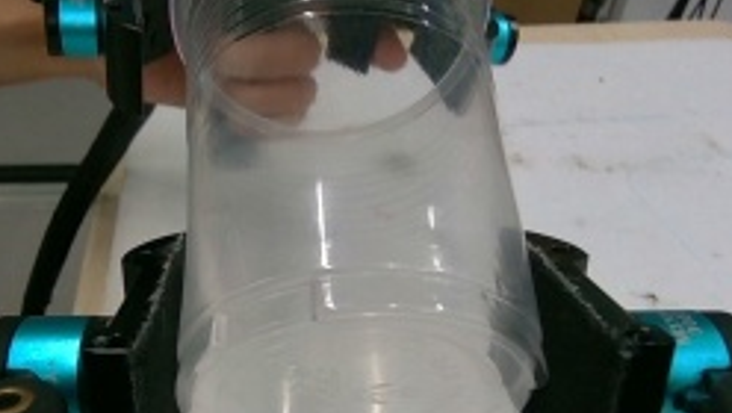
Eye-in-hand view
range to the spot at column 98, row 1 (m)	0.162
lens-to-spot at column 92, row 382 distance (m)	0.069
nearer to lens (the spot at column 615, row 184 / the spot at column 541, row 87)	spot at column 615, row 184
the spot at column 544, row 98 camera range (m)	0.491
